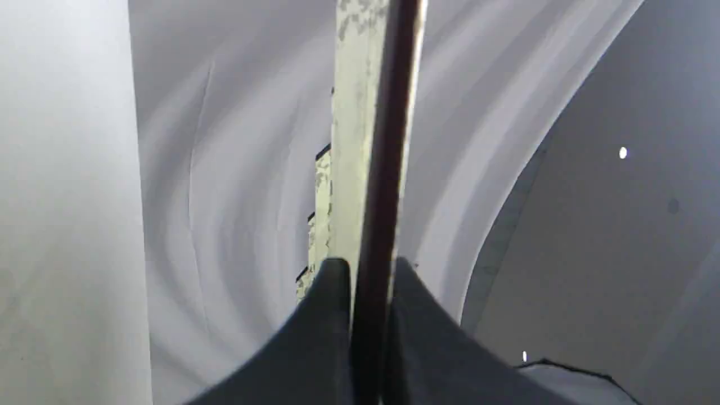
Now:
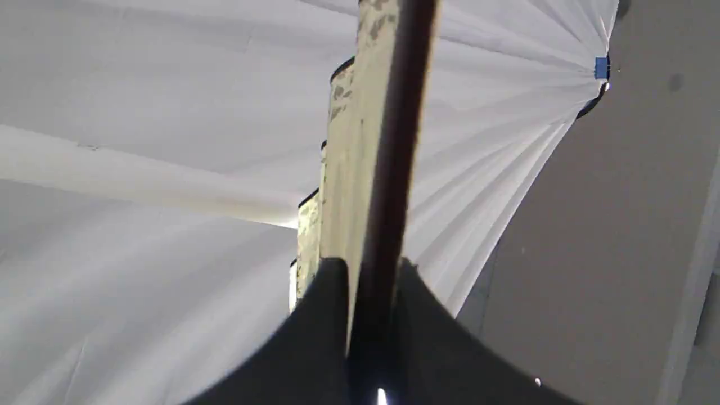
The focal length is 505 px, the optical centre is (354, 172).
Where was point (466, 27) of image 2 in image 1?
out of view
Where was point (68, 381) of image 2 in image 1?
[205, 102]
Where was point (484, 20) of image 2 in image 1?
out of view
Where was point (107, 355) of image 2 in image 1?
[240, 77]
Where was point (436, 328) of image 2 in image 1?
on the gripper
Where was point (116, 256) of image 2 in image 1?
out of view
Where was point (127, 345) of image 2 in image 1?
[258, 68]
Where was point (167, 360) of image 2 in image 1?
[297, 86]
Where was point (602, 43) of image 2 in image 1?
out of view
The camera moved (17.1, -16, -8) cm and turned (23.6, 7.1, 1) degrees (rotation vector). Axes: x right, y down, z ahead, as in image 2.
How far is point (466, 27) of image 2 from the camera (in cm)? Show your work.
Same point in image 1: out of view, so can't triangulate
Estimated depth ≈ 108.4 cm
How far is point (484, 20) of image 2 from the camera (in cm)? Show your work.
Same point in image 1: out of view, so can't triangulate
Estimated depth ≈ 109.1 cm
